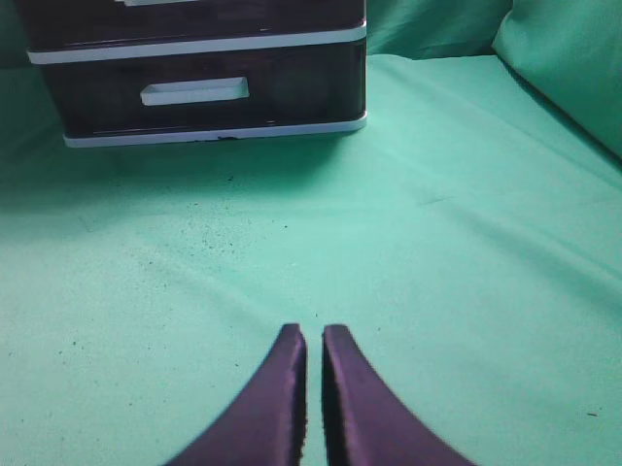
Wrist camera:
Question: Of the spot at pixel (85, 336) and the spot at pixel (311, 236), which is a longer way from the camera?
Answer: The spot at pixel (311, 236)

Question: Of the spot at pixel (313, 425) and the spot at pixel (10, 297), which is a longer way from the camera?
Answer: The spot at pixel (10, 297)

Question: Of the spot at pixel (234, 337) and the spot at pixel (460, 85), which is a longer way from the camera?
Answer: The spot at pixel (460, 85)

